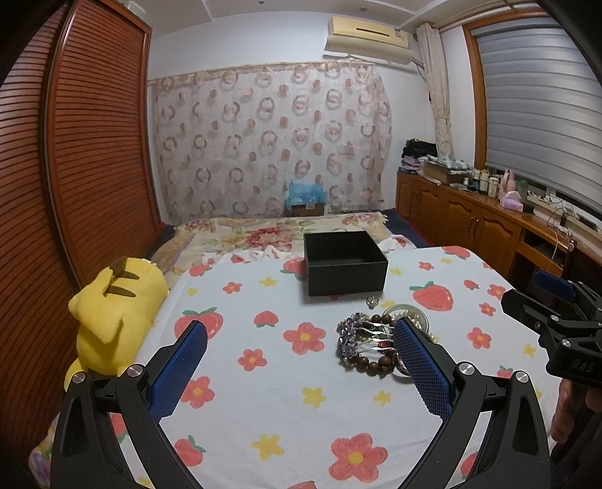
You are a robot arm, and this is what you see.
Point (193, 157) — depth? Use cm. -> 188.1cm
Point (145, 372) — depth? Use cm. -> 6.0cm
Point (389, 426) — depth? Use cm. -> 17.3cm
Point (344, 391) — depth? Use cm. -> 22.0cm
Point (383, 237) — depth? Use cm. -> 127.4cm
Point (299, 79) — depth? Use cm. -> 168.2cm
